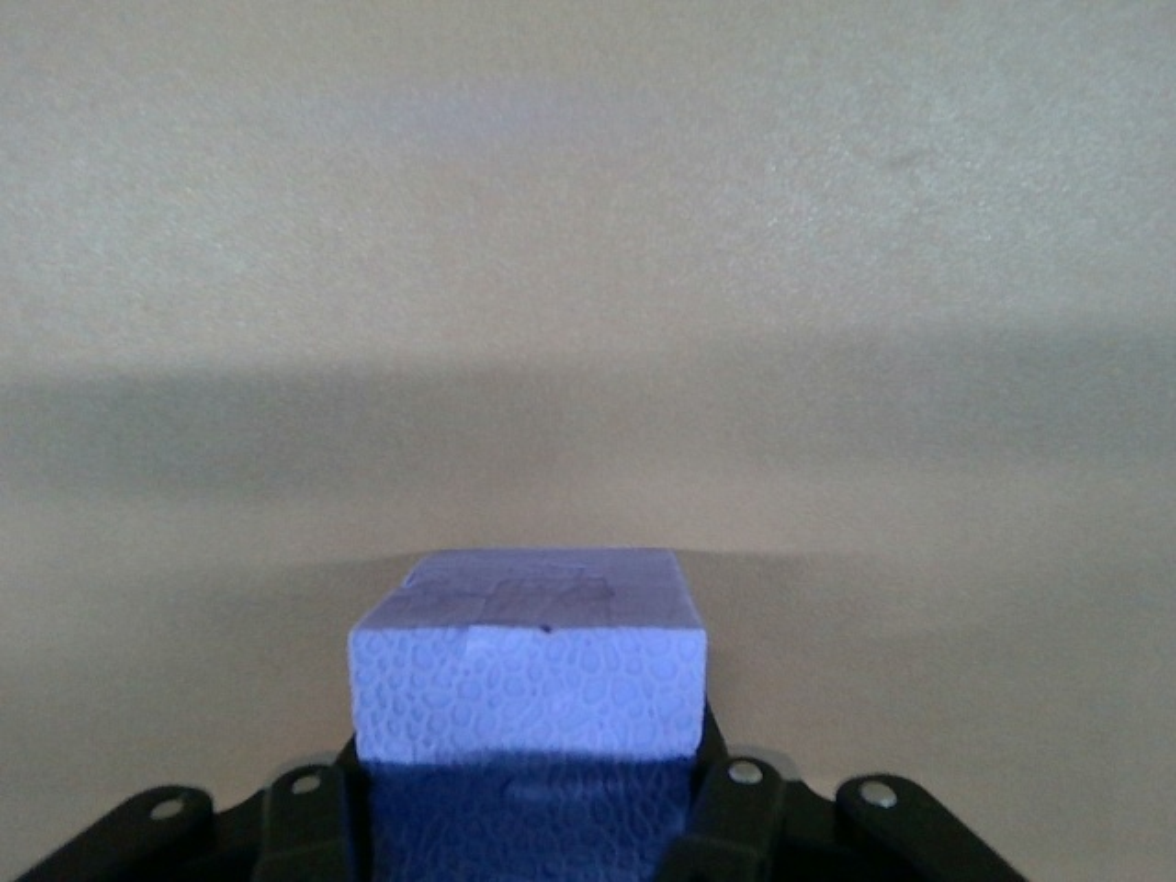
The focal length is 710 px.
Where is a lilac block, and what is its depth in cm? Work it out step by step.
Location: (504, 651)
Edges: (349, 659), (704, 652)
Size in the image = √((704 - 349)² + (659 - 652)²) = 355 px
True size ≈ 5.7 cm
Depth = focal length · true size / size in the image = 710 · 5.7 / 355 = 11.4 cm
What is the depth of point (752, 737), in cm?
17.9
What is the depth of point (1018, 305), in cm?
15.7
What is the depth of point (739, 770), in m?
0.11
